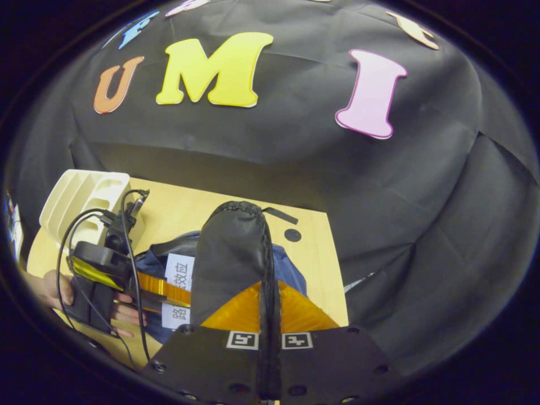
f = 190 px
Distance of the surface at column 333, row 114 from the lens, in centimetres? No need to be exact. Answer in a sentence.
The camera is separated from the surface at column 333, row 114 by 43 centimetres.

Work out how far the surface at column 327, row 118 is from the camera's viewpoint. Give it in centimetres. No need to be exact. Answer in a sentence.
The surface at column 327, row 118 sits 44 centimetres from the camera.

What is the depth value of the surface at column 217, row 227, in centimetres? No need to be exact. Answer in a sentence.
From the viewpoint of this photo, the surface at column 217, row 227 is 17 centimetres away.

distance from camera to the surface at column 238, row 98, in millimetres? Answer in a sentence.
Looking through the camera, the surface at column 238, row 98 is about 448 millimetres away.

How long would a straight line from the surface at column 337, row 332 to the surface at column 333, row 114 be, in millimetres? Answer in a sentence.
The estimated distance from the surface at column 333, row 114 to the surface at column 337, row 332 is 519 millimetres.

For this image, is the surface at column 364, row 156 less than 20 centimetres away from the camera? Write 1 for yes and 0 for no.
0

